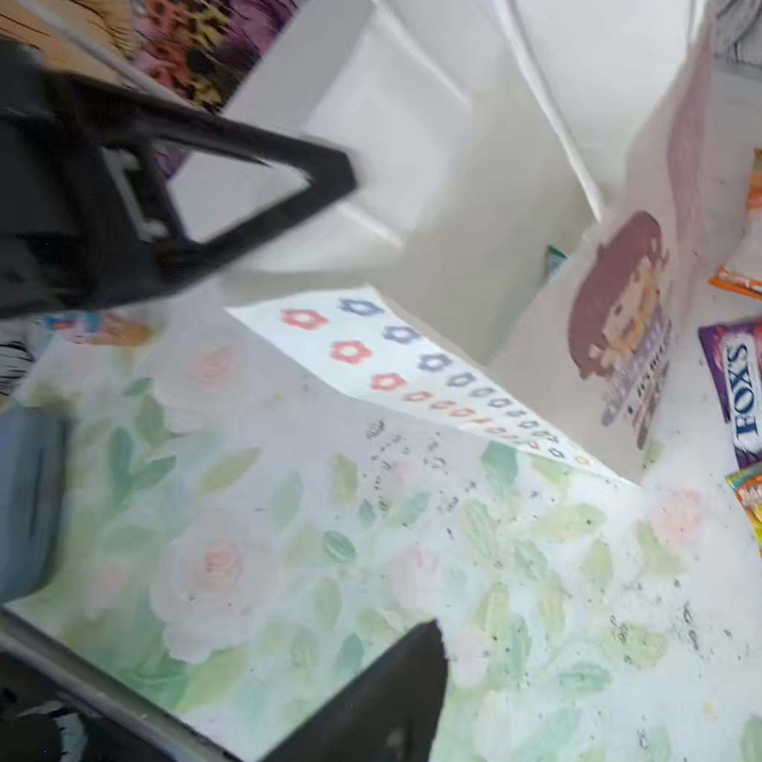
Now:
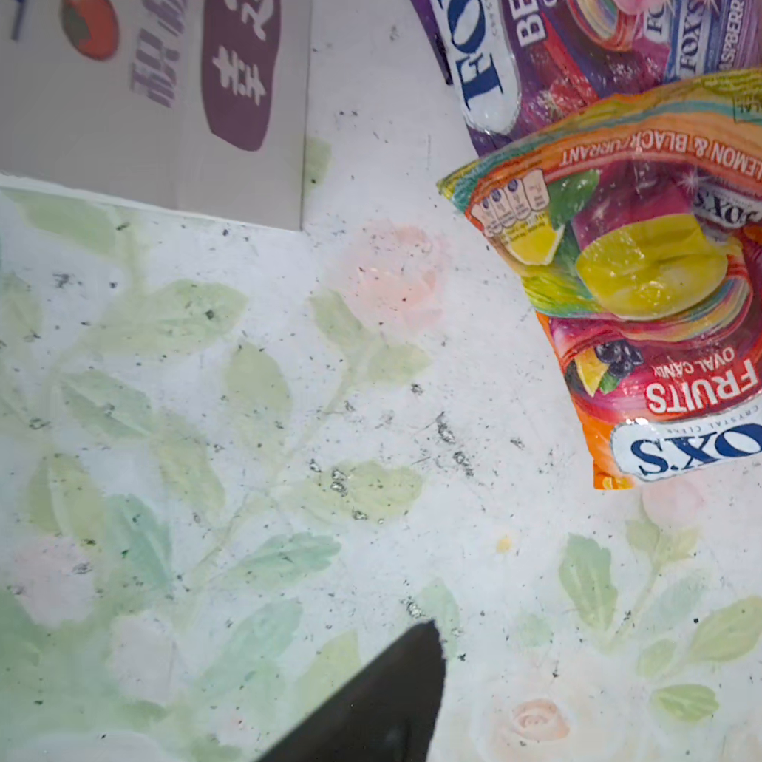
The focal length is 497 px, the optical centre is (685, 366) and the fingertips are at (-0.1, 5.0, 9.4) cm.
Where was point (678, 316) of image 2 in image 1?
out of view
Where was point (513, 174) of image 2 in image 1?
out of view
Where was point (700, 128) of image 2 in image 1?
out of view
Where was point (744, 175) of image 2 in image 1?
out of view
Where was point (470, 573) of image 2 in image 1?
[683, 723]
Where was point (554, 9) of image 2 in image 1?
out of view
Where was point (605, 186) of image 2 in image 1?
out of view
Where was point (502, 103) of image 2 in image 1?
[756, 438]
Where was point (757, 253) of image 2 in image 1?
out of view
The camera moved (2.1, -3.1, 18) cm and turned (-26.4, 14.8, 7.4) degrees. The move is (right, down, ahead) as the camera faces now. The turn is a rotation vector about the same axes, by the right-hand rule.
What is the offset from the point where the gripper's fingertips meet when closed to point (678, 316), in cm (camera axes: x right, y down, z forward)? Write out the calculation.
Same point in image 1: out of view, so can't triangulate
Estimated depth: about 16.8 cm
Right of the camera = (x - centre x) * depth / focal length = (678 - 685) * 16.8 / 497 = -0.2 cm
Down from the camera = (y - centre y) * depth / focal length = (316 - 366) * 16.8 / 497 = -1.7 cm
Offset = (right, down, depth) - fingertips = (-0.2, -1.7, 16.8) - (-0.1, 5.0, 9.4) = (-0.1, -6.7, 7.4) cm
Between the fingers? no
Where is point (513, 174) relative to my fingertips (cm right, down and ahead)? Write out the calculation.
Same point in image 1: out of view, so can't triangulate
Estimated depth: about 16.7 cm
Right of the camera: about -5.8 cm
Down from the camera: about -6.0 cm
Offset = (right, down, depth) - fingertips = (-5.8, -6.0, 16.7) - (-0.1, 5.0, 9.4) = (-5.7, -11.0, 7.3) cm
Between the fingers? no
